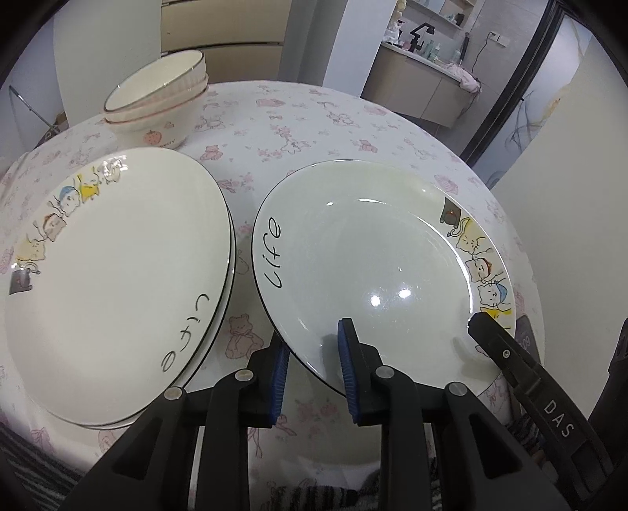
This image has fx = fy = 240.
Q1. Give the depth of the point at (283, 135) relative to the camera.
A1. 26 centimeters

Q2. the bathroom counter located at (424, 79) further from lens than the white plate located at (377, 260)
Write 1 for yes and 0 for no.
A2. 1

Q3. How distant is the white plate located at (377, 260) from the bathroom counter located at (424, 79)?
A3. 147 centimeters

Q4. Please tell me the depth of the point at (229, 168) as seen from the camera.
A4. 21 centimeters

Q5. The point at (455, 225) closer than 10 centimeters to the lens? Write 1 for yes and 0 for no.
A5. 0

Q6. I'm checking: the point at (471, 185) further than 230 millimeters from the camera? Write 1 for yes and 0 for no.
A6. 1

